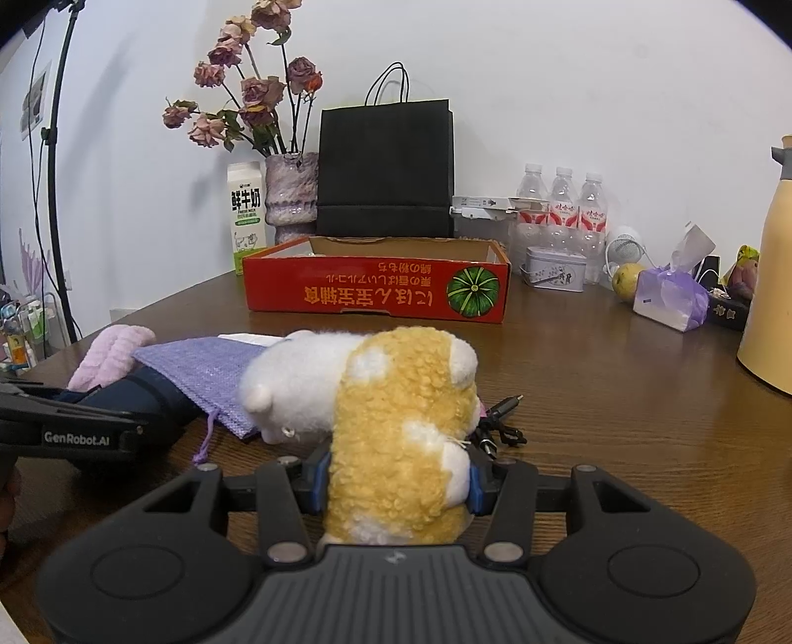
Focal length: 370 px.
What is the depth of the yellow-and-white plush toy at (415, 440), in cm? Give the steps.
True span ≈ 4.3 cm
Endpoints: (333, 433), (461, 444)
Apparent span = √((461 − 333)² + (444 − 433)²) = 128 px
Distance = focal length × true span ÷ apparent span = 370 × 4.3 ÷ 128 = 12.4 cm
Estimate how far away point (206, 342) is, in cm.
27.2
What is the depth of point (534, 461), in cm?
20.2
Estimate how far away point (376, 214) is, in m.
0.638
